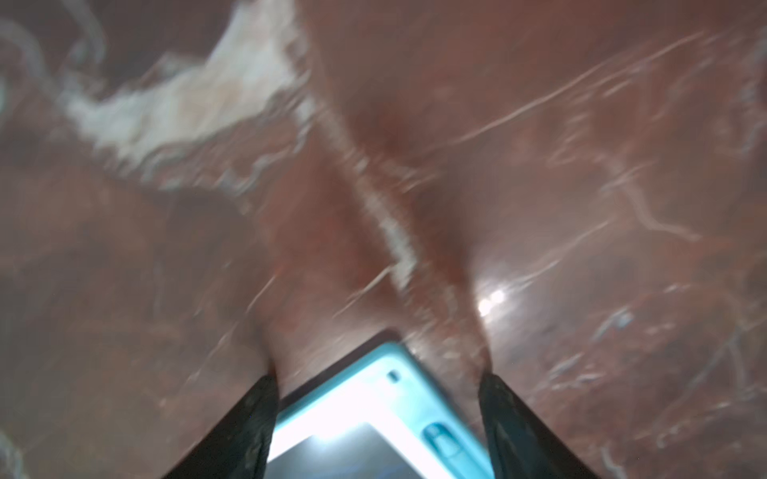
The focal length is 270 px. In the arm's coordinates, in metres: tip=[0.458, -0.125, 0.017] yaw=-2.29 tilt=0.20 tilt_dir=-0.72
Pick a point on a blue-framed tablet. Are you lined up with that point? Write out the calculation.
Blue-framed tablet: at (376, 424)
Going straight down, the gripper lands at: (379, 389)
Offset right in the picture ≈ -0.001 m
Offset up in the picture ≈ -0.014 m
Picture right, in the arm's axes = (cos(yaw), sin(yaw)) = (cos(-2.29), sin(-2.29)) = (-0.659, -0.752)
Picture up, in the arm's axes = (-sin(yaw), cos(yaw)) = (0.752, -0.659)
Move = offset right · picture right + offset up · picture up = -0.001 · (-0.659, -0.752) + (-0.014) · (0.752, -0.659) = (-0.010, 0.010) m
New position = tip + move = (0.458, -0.125) + (-0.010, 0.010) = (0.448, -0.115) m
Length of the move = √((-0.010)² + 0.010²) = 0.014 m
Lined up (within 0.02 m)? 0.014 < 0.02, so yes
